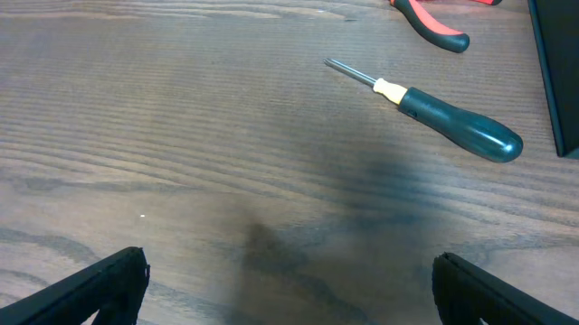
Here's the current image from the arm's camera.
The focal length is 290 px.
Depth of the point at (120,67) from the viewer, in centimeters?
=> around 27.6 cm
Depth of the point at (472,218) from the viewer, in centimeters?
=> around 17.1 cm
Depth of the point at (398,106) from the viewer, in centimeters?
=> around 21.4 cm
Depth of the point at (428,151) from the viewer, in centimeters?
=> around 19.5 cm
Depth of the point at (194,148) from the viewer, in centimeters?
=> around 22.1 cm
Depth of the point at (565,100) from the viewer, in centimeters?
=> around 18.8 cm
